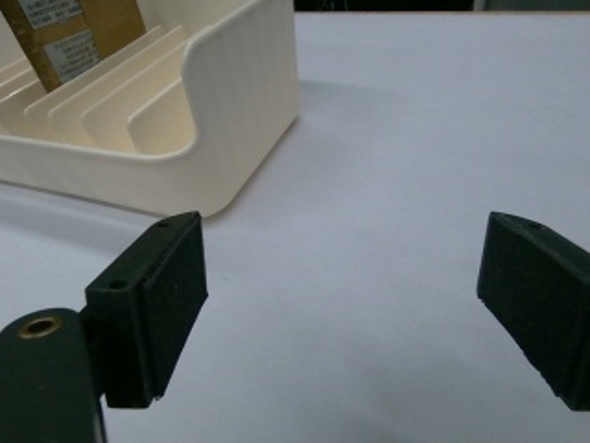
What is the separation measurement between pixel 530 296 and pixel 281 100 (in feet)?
0.66

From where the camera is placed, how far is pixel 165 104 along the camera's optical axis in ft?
0.67

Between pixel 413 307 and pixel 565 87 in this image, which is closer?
pixel 413 307

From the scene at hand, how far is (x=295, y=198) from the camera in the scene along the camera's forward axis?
227 mm

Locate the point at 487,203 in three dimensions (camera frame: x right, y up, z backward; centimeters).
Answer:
(9.8, 0.9, -20.0)

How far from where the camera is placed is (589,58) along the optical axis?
0.29 metres

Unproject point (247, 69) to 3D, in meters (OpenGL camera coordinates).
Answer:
(-0.024, 0.078, -0.207)

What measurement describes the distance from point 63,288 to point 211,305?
83mm

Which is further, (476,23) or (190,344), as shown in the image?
(476,23)

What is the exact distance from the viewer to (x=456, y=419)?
0.434 feet

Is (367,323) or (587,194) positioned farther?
(587,194)

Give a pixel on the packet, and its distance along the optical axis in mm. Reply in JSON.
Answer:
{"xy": [69, 35], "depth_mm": 239}

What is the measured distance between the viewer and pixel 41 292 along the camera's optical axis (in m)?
0.21

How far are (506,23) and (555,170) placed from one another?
221mm

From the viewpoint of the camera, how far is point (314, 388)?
148 millimetres

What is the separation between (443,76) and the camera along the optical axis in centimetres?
30.3

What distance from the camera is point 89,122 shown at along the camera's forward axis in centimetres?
20.9

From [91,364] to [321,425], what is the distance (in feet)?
0.32
